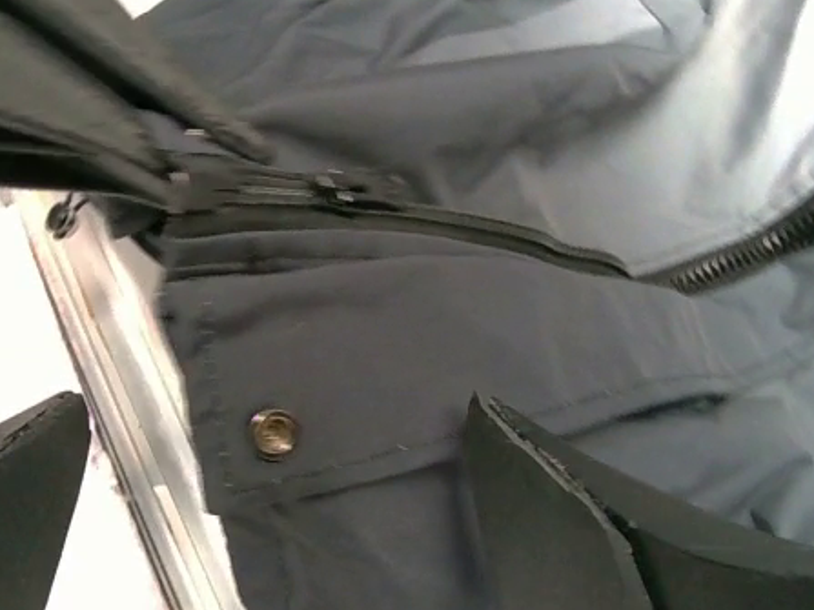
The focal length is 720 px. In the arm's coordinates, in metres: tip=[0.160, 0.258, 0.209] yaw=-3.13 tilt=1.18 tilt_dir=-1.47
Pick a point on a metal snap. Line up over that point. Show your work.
Metal snap: at (272, 427)
Going straight down, the gripper lands at: (276, 408)
Gap right in the image ≈ -0.001 m
Gap up in the image ≈ -0.004 m
Image right, in the arm's axes = (cos(yaw), sin(yaw)) = (cos(-3.13), sin(-3.13)) = (-1.000, -0.012)
Image up, in the arm's axes = (-sin(yaw), cos(yaw)) = (0.012, -1.000)
Move = gap right * image right + gap up * image up = -0.001 * (-1.000, -0.012) + (-0.004) * (0.012, -1.000) = (0.001, 0.004) m
Target = tip + move = (0.160, 0.258) + (0.001, 0.004) = (0.161, 0.262) m
Distance to move = sqrt(0.001^2 + 0.004^2) = 0.004 m
Lined up before the move (within 0.02 m)? 0.004 < 0.02, so yes
